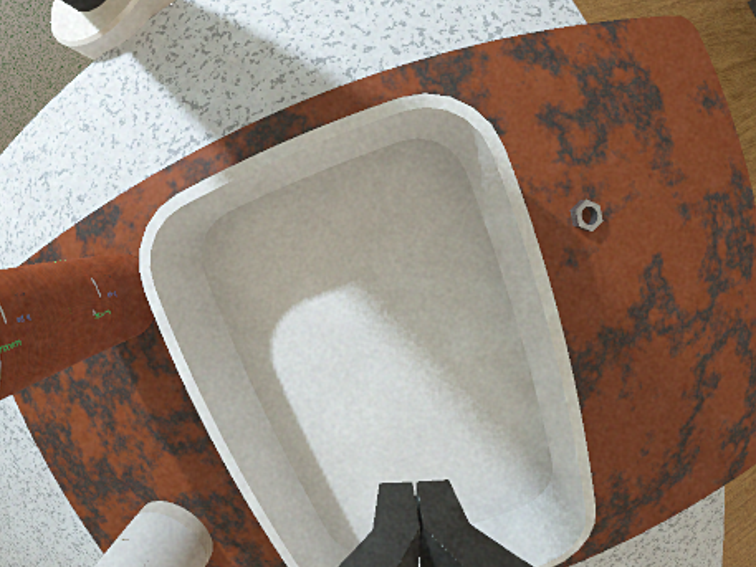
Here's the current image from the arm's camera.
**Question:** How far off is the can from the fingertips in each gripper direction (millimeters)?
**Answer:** left 144 mm, up 47 mm and forward 29 mm

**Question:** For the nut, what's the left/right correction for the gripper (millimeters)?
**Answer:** right 113 mm

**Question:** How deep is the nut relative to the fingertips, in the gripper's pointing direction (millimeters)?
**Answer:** around 123 mm

